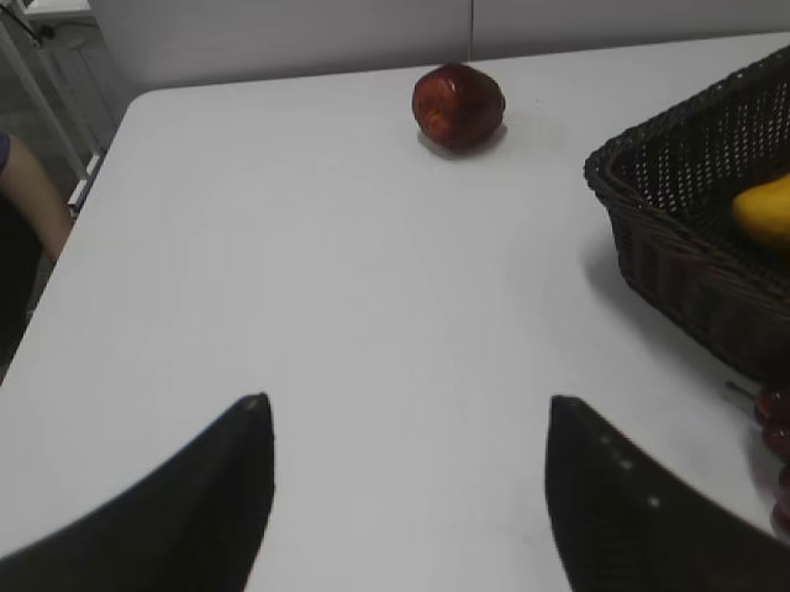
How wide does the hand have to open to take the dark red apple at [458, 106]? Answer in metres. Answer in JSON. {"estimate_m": 0.083}
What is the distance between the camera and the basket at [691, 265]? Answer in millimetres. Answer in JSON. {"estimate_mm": 338}
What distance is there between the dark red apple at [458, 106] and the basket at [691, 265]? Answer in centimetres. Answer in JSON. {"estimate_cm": 28.2}
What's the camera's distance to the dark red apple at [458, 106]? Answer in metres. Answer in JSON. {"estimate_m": 0.552}
